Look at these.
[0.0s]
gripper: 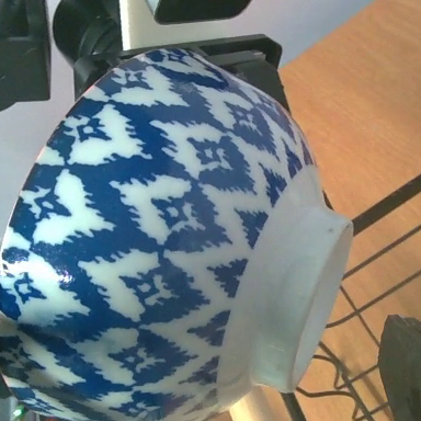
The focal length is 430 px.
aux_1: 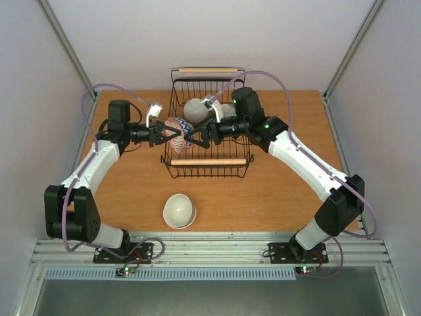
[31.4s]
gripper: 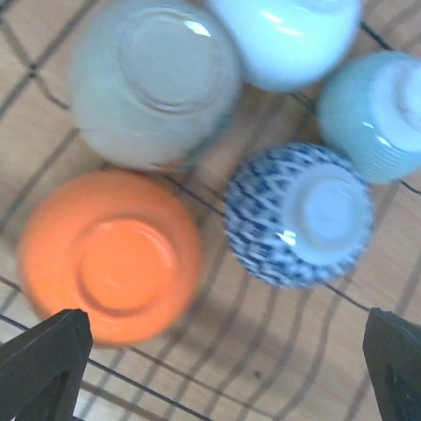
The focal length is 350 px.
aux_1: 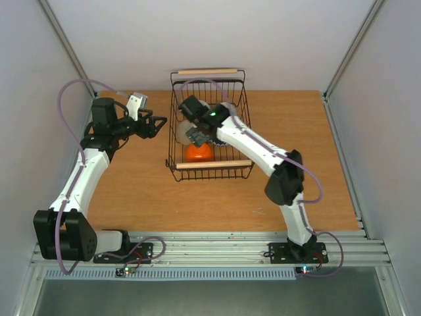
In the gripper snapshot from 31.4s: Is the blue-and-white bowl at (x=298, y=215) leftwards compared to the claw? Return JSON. {"value": false}
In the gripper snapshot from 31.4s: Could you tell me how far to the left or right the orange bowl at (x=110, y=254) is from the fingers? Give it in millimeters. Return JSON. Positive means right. {"right_mm": -62}
